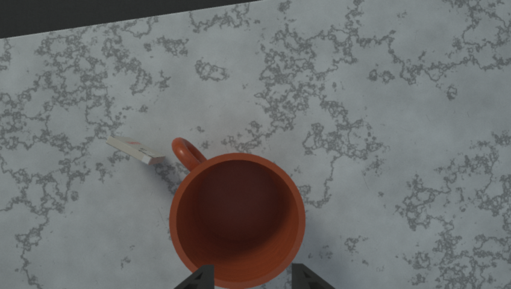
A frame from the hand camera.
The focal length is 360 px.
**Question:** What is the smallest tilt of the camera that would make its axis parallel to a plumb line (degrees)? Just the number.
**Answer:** 3

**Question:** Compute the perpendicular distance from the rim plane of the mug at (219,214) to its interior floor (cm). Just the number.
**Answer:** 9

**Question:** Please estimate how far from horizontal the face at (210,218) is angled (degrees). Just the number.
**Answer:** 0

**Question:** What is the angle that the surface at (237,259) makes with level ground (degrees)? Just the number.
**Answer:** 87

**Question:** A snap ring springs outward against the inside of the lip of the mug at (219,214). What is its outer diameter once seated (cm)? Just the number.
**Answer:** 8

